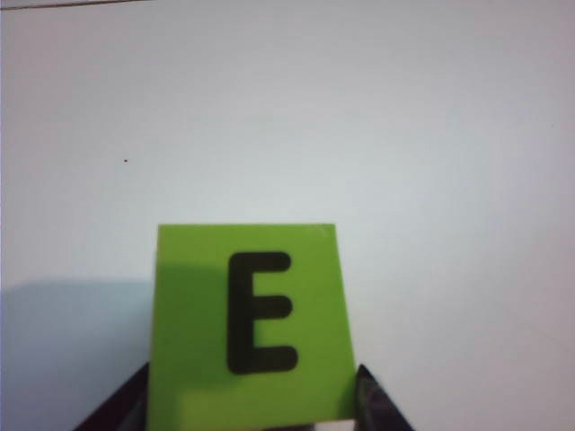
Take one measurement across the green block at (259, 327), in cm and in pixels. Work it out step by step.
Real size ≈ 4.8 cm
Edge pixels: (154, 327), (348, 327)
Apparent size = 348 − 154 = 194 px
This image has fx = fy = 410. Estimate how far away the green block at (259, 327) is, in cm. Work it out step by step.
Depth = focal length × real size ÷ apparent size = 410 × 4.8 ÷ 194 = 10.1 cm
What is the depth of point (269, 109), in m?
0.197
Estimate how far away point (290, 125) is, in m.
0.195
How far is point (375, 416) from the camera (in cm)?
8.0
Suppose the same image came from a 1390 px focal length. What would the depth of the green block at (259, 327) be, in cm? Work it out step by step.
Depth = focal length × real size ÷ apparent size = 1390 × 4.8 ÷ 194 = 34.4 cm
